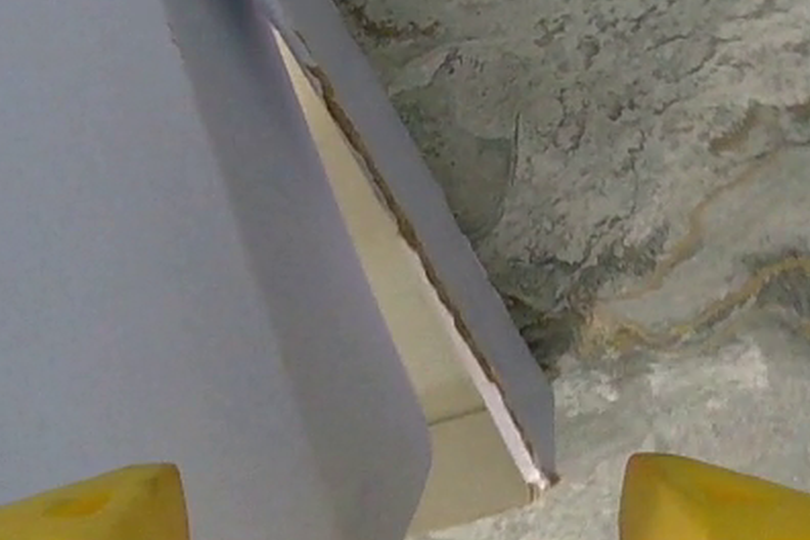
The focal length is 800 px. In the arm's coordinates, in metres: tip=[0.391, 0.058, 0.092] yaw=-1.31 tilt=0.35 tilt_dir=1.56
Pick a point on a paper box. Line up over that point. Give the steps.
Paper box: at (50, 254)
Going straight down, the gripper lands at: (526, 248)
Error right in the image ≈ -0.073 m
Error up in the image ≈ 0.010 m
Image right, in the arm's axes = (cos(yaw), sin(yaw)) = (cos(-1.31), sin(-1.31)) = (0.258, -0.966)
Image up, in the arm's axes = (-sin(yaw), cos(yaw)) = (0.966, 0.258)
Move = error right × image right + error up × image up = -0.073 × (0.258, -0.966) + 0.010 × (0.966, 0.258) = (-0.009, 0.073) m
New position = tip + move = (0.391, 0.058) + (-0.009, 0.073) = (0.382, 0.131) m
Distance to move = √((-0.009)² + 0.073²) = 0.074 m
Lined up to begin with (within 0.02 m)? 0.074 ≥ 0.02, so no
